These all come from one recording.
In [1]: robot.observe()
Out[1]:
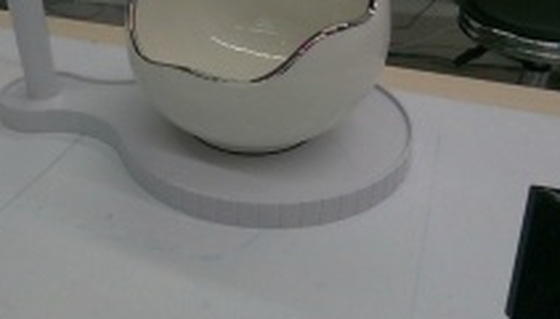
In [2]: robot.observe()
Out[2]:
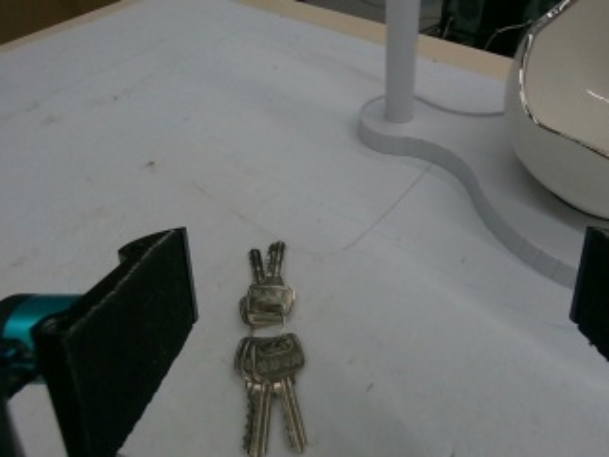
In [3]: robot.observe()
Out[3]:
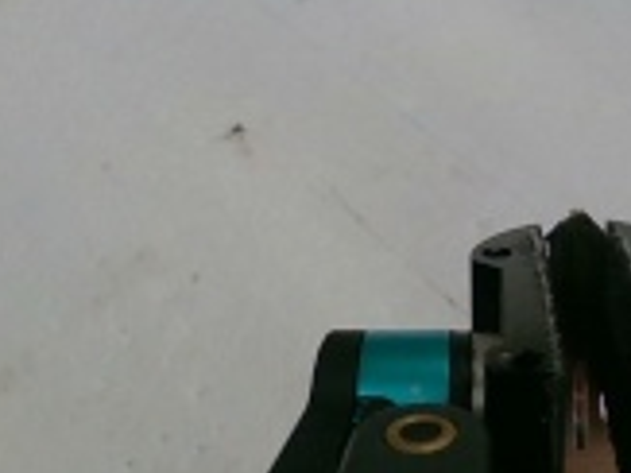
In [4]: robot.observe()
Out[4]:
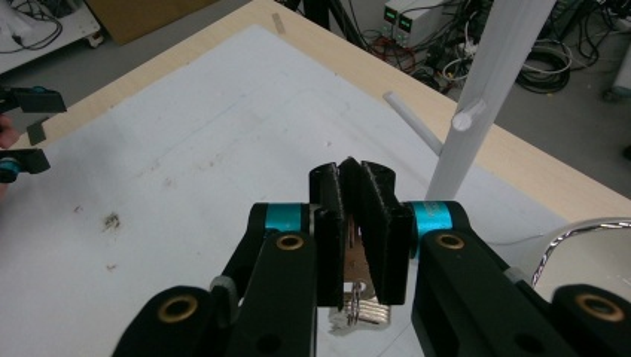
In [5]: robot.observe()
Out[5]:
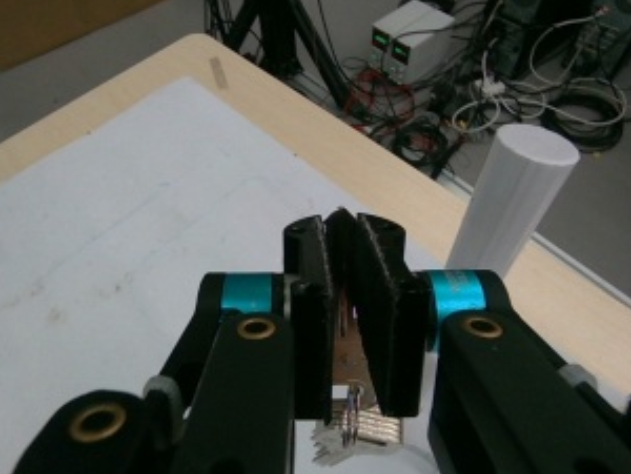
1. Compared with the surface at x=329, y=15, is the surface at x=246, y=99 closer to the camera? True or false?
true
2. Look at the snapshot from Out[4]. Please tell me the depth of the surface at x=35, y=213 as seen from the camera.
roughly 38.4 cm
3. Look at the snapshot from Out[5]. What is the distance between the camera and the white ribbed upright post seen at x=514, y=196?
roughly 12.2 cm
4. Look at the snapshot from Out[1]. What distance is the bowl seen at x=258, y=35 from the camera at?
roughly 35.3 cm
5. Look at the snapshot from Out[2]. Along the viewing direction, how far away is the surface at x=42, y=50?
roughly 47.1 cm
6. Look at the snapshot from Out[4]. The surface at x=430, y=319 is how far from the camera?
roughly 6.9 cm
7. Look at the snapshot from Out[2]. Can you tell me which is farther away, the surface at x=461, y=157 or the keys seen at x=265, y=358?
the surface at x=461, y=157
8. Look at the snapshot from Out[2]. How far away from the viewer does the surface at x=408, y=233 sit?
roughly 23.9 cm
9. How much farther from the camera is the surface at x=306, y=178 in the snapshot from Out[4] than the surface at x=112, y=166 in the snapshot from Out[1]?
5.4 cm
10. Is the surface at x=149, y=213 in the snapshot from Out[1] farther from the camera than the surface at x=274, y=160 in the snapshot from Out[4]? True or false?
false
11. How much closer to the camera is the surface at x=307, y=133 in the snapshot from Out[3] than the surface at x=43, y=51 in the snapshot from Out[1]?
6.5 cm
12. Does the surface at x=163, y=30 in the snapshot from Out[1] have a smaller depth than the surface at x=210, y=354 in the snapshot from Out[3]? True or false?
false
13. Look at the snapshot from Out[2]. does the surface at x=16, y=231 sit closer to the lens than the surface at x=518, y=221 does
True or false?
false
